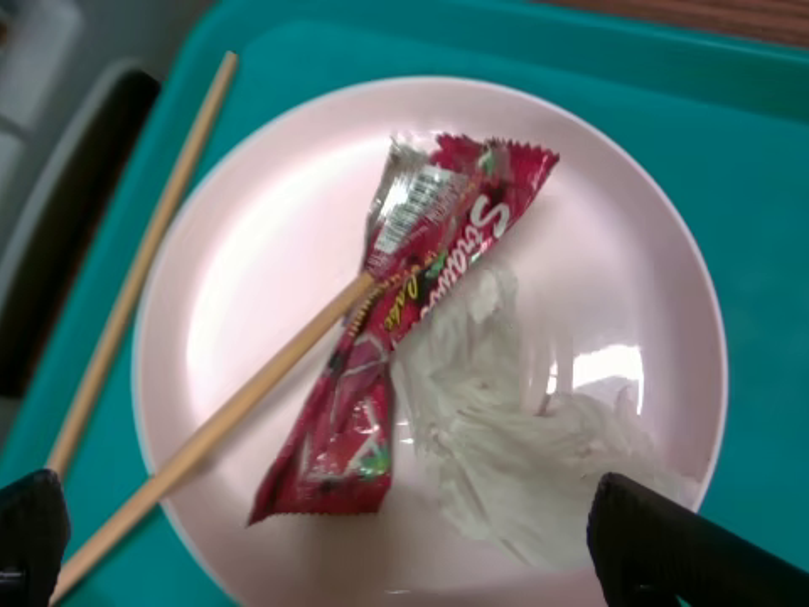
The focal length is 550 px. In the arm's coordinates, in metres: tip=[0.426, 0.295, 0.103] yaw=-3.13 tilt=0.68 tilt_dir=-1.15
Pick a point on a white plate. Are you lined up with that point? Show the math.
White plate: pixel (260, 252)
Spot straight below the gripper: (413, 456)
Offset right in the image ≈ -0.057 m
Offset up in the image ≈ 0.075 m
Image right, in the arm's axes = (cos(yaw), sin(yaw)) = (cos(-3.13), sin(-3.13)) = (-1.000, -0.012)
Image up, in the arm's axes = (-sin(yaw), cos(yaw)) = (0.012, -1.000)
Move = offset right · image right + offset up · image up = -0.057 · (-1.000, -0.012) + 0.075 · (0.012, -1.000) = (0.058, -0.074) m
New position = tip + move = (0.426, 0.295) + (0.058, -0.074) = (0.484, 0.221) m
Length of the move = √(0.058² + (-0.074)²) = 0.094 m
Lined up (within 0.02 m)? 0.094 ≥ 0.02, so no
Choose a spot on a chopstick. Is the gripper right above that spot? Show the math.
Chopstick: pixel (66, 444)
Spot straight below the gripper: (413, 456)
Offset right in the image ≈ -0.147 m
Offset up in the image ≈ 0.000 m
Image right, in the arm's axes = (cos(yaw), sin(yaw)) = (cos(-3.13), sin(-3.13)) = (-1.000, -0.012)
Image up, in the arm's axes = (-sin(yaw), cos(yaw)) = (0.012, -1.000)
Move = offset right · image right + offset up · image up = -0.147 · (-1.000, -0.012) + 0.000 · (0.012, -1.000) = (0.147, 0.002) m
New position = tip + move = (0.426, 0.295) + (0.147, 0.002) = (0.573, 0.297) m
Length of the move = √(0.147² + 0.002²) = 0.147 m
Lined up (within 0.02 m)? 0.147 ≥ 0.02, so no
